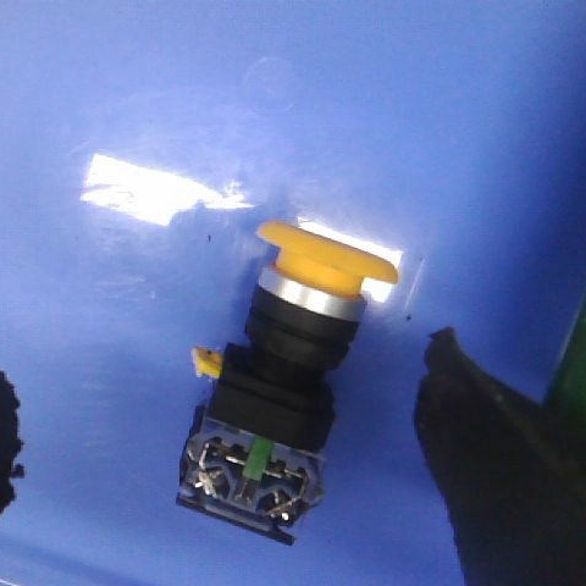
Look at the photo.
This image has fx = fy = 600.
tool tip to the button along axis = 46 mm
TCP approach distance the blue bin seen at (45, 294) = 74 mm
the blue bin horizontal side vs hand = left
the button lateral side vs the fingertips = right
